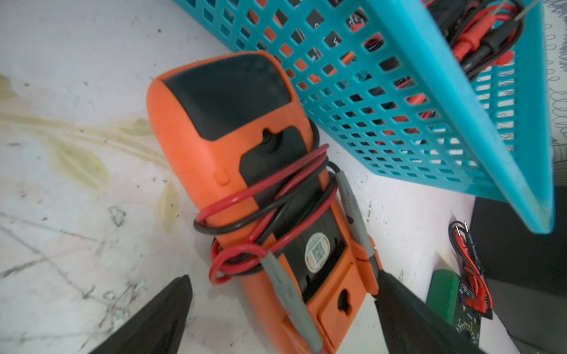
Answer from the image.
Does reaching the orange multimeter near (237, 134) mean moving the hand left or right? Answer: left
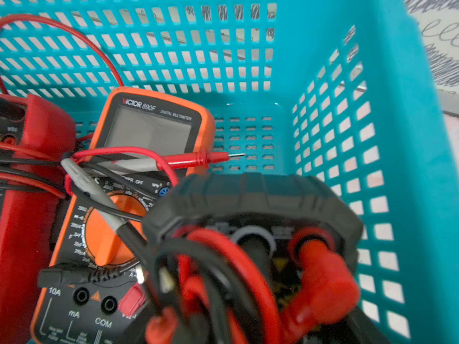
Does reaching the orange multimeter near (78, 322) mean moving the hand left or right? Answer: left
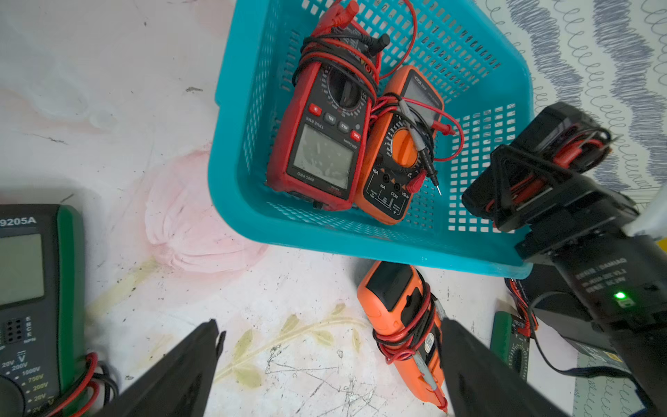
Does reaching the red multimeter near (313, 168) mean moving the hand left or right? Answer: left
